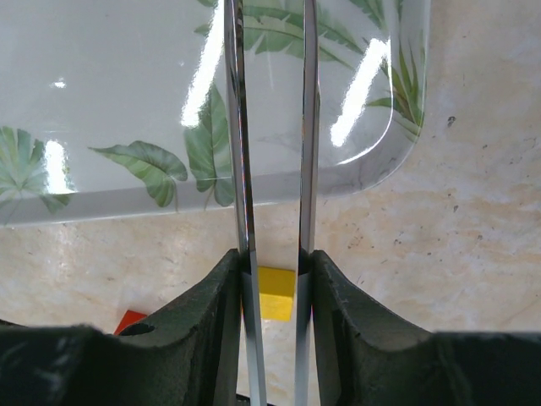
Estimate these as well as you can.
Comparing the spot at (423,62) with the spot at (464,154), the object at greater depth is the spot at (464,154).
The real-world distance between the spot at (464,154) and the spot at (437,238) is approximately 0.059 m.
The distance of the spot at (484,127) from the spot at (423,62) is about 0.060 m.
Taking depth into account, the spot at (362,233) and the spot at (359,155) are 0.058 m apart.
